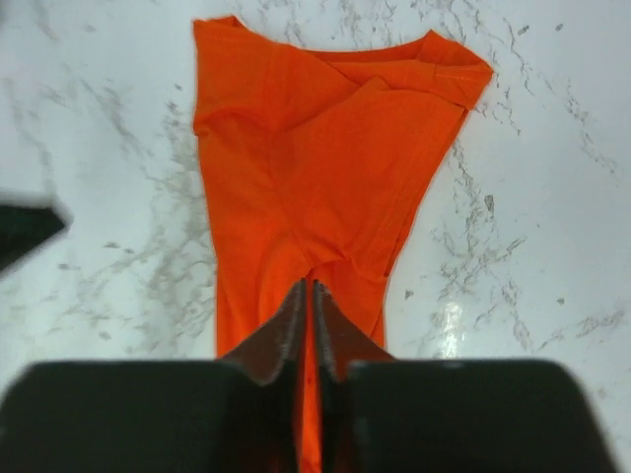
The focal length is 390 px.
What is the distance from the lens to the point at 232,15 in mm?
360

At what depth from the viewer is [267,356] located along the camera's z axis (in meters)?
0.080

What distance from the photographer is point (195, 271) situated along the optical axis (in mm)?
368

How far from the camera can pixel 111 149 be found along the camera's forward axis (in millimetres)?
389

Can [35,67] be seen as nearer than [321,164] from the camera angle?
No

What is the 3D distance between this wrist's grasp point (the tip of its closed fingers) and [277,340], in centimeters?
6.0

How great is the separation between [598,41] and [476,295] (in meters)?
0.224

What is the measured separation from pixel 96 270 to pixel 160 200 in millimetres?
101

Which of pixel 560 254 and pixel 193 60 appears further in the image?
pixel 193 60

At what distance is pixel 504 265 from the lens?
0.314 m

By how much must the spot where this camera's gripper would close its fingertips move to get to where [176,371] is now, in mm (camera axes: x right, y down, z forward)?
(-10, -9, -115)

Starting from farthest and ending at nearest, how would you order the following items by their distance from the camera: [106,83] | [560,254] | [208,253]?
[106,83] → [208,253] → [560,254]

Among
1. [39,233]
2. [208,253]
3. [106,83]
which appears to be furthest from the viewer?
[106,83]

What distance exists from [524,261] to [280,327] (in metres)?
0.278

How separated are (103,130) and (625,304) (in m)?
0.495

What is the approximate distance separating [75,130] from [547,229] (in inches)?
18.05

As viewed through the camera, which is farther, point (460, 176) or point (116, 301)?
point (116, 301)

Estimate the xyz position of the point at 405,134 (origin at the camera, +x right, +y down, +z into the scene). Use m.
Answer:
(0.076, -0.085, 0.319)

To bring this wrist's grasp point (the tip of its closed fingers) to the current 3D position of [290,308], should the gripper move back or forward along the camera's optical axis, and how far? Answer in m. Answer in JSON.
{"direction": "back", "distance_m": 0.035}

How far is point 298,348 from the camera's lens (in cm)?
8.9

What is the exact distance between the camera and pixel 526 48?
1.029 feet

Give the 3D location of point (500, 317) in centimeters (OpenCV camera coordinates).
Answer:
(15.3, 6.6, 31.4)

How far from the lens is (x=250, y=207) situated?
13.71 inches

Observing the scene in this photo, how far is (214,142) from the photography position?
0.345m

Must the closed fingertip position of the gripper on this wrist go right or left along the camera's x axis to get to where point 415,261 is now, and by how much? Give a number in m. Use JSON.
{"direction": "right", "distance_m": 0.089}

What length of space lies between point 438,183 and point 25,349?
1.480 ft

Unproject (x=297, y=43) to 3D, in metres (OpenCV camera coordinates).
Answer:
(-0.015, -0.178, 0.353)
